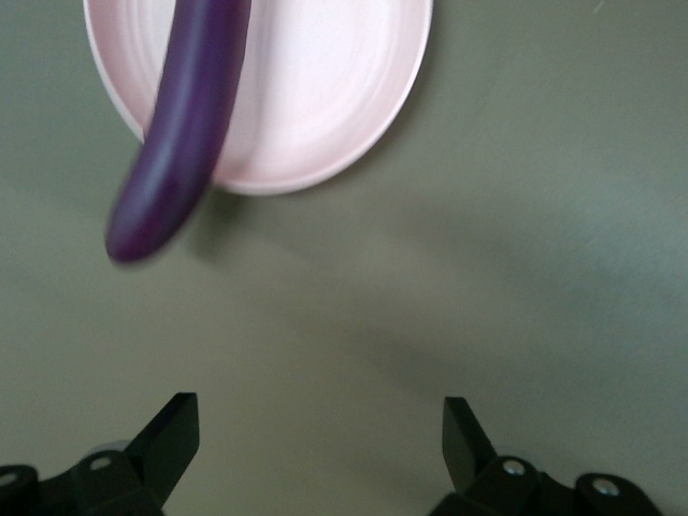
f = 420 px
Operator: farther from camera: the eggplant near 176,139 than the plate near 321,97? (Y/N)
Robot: N.
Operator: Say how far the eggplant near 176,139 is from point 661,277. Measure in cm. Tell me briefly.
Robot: Somewhere around 29.7 centimetres.
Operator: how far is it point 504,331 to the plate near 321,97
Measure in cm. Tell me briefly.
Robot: About 19.4 centimetres, straight-line.
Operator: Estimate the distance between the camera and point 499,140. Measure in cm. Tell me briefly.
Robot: Maybe 25.2 centimetres.
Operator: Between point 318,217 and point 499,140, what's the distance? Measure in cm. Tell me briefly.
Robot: Just about 12.3 centimetres.
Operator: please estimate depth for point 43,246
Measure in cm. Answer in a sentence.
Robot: It's 31.4 centimetres away.
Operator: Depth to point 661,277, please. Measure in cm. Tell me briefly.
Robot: About 26.0 centimetres.
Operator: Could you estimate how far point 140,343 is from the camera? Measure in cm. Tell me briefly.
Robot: About 32.5 centimetres.
